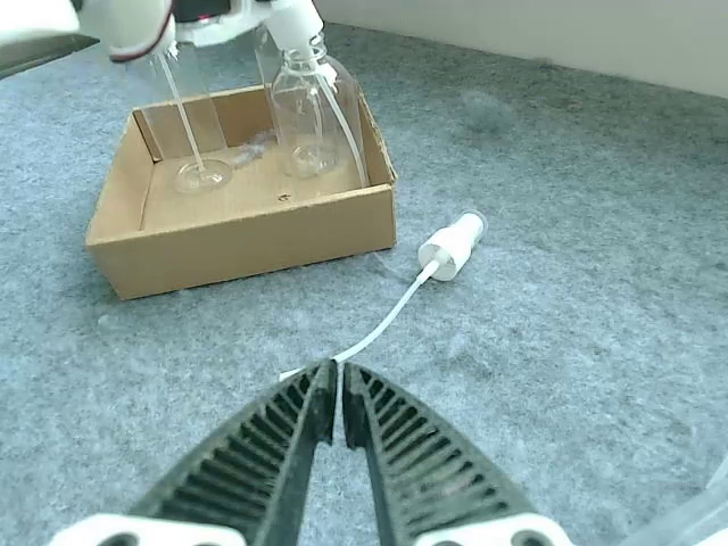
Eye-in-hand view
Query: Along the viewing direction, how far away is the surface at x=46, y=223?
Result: 33.5 centimetres.
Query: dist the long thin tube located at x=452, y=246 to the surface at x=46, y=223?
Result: I'd say 26.6 centimetres.
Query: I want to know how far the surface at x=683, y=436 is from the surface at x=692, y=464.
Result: That's roughly 1.1 centimetres.
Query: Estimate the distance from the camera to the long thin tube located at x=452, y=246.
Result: 25.3 centimetres from the camera.
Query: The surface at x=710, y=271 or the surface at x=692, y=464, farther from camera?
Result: Looks like the surface at x=710, y=271.
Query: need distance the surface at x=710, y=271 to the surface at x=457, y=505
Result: Around 23.4 centimetres, point to point.
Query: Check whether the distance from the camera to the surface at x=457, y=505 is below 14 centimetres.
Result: Yes.
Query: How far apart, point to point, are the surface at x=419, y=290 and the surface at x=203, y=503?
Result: They're about 19.0 centimetres apart.
